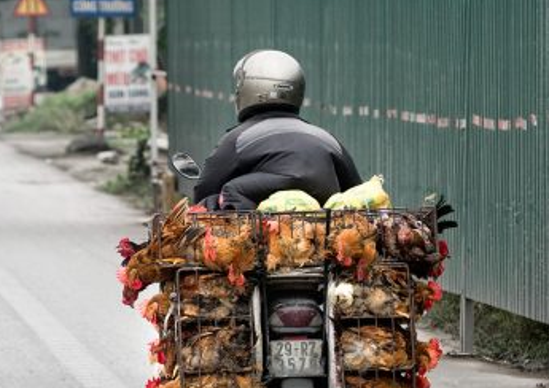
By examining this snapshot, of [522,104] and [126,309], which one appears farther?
[126,309]

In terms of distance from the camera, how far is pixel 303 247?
14.3 meters

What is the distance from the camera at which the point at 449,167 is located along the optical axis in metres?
23.1

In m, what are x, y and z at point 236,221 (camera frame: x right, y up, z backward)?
(-0.15, -0.11, -14.28)

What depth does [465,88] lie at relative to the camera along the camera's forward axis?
2239 centimetres

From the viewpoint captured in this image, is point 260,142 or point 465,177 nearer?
point 260,142

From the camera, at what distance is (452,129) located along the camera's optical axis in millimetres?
22857

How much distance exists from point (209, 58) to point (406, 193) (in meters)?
12.0

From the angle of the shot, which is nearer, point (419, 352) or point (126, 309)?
point (419, 352)

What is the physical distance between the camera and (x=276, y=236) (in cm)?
1432

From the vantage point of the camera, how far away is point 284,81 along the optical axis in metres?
15.7

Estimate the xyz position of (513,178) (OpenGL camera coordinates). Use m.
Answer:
(1.35, 0.09, -20.92)

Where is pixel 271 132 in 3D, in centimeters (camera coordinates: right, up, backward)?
(-1, 25, -1530)

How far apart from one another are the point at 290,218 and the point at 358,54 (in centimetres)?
1194

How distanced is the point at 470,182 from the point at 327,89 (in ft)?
18.5

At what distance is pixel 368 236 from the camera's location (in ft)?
46.8

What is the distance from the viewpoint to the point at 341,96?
89.1ft

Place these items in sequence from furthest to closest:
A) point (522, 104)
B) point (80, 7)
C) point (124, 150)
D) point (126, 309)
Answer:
point (124, 150)
point (80, 7)
point (126, 309)
point (522, 104)

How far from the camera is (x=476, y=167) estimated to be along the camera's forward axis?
72.5 feet

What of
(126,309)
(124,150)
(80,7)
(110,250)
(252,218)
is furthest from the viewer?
(124,150)

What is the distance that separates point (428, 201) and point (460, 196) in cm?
745

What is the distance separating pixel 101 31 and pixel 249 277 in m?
37.4

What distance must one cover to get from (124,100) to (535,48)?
27.9 meters
